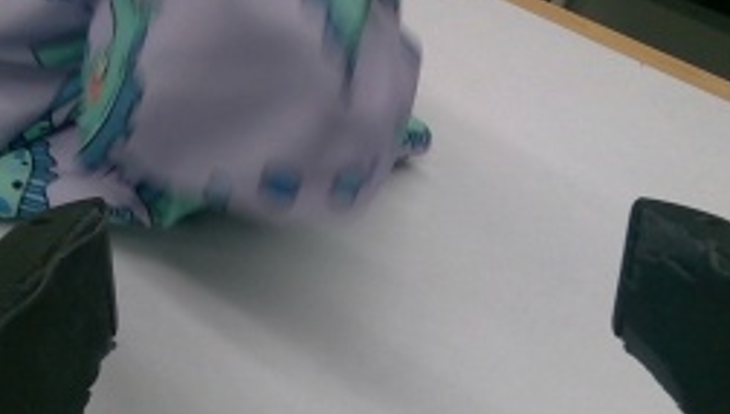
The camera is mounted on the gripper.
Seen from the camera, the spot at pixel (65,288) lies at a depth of 0.075 m.
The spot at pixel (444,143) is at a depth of 0.287 m.
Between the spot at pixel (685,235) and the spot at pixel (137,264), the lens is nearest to the spot at pixel (685,235).
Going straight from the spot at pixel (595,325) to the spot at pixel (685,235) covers 0.150 m.
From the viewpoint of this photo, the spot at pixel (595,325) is 0.225 m away.
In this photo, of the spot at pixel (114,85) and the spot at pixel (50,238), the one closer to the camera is the spot at pixel (50,238).
